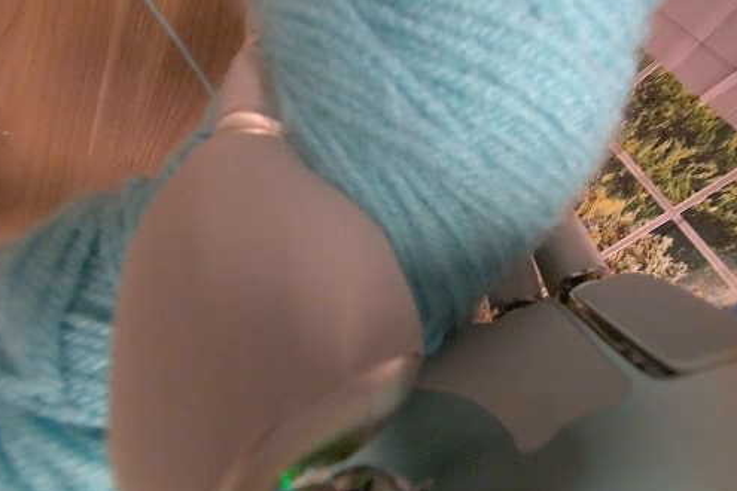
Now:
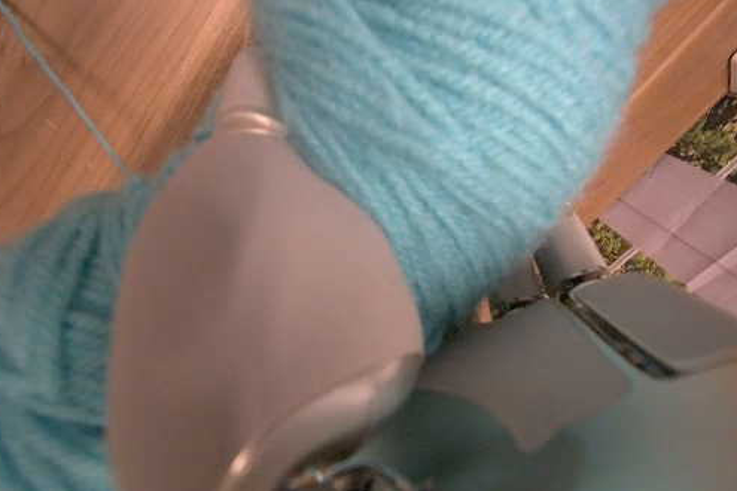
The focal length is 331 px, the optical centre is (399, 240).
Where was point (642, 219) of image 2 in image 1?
[672, 27]
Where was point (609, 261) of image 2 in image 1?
hidden
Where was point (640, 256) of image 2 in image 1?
[661, 71]
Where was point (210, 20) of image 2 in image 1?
out of view
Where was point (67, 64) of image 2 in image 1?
out of view
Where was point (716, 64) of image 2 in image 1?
out of view
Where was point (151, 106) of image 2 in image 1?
out of view
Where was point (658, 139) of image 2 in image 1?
out of view
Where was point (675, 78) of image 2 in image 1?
out of view
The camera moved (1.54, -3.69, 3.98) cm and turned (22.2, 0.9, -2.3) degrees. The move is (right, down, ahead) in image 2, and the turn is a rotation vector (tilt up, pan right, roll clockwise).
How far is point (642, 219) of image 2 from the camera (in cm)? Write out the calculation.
Same point in image 1: (672, 27)
Lens distortion: small, but non-square pixels can throw off triangulation
Estimated depth ≈ 56.7 cm
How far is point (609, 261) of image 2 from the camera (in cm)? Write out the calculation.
Same point in image 1: hidden, so can't triangulate
Estimated depth ≈ 57.5 cm
